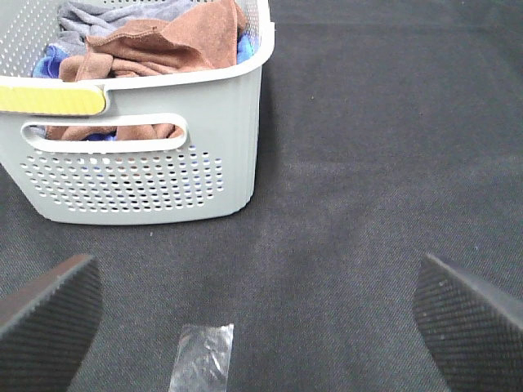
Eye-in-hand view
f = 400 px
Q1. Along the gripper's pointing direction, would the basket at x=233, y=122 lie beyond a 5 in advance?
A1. Yes

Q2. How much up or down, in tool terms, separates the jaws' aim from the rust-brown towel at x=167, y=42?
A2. Up: 2.1 in

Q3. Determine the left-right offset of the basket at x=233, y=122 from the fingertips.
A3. Left: 0.7 in

